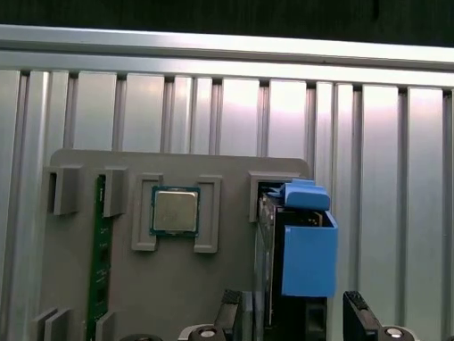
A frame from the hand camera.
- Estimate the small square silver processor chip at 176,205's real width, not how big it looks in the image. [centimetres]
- 3.2 cm
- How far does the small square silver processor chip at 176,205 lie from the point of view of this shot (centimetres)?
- 26.2 cm
